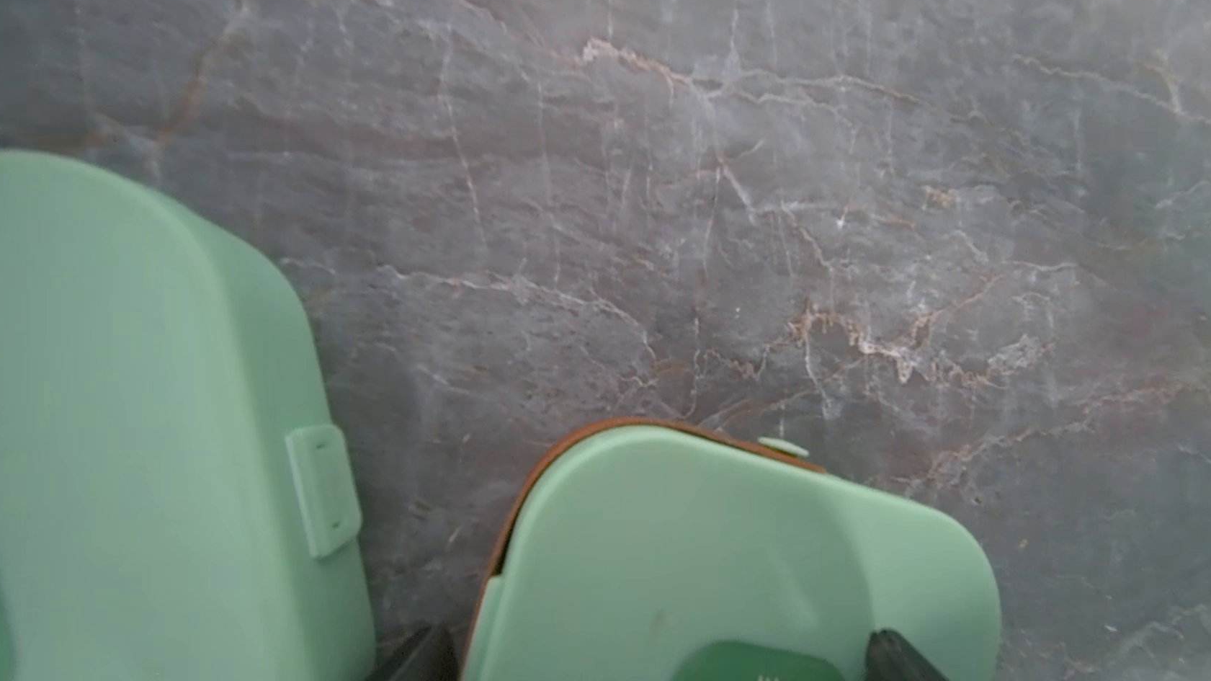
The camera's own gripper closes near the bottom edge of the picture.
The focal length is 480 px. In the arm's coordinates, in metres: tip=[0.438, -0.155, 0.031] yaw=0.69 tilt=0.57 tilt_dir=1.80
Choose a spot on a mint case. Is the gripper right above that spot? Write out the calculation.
Mint case: pixel (706, 550)
Spot straight below the gripper: (654, 659)
Gap right in the image ≈ 0.008 m
Gap up in the image ≈ 0.022 m
Image right, in the arm's axes = (cos(yaw), sin(yaw)) = (cos(0.69), sin(0.69)) = (0.771, 0.637)
Image up, in the arm's axes = (-sin(yaw), cos(yaw)) = (-0.637, 0.771)
Move = gap right × image right + gap up × image up = 0.008 × (0.771, 0.637) + 0.022 × (-0.637, 0.771) = (-0.008, 0.022) m
New position = tip + move = (0.438, -0.155) + (-0.008, 0.022) = (0.430, -0.133) m
Distance to move = √((-0.008)² + 0.022²) = 0.023 m
Lined up (within 0.02 m)? 0.023 ≥ 0.02, so no
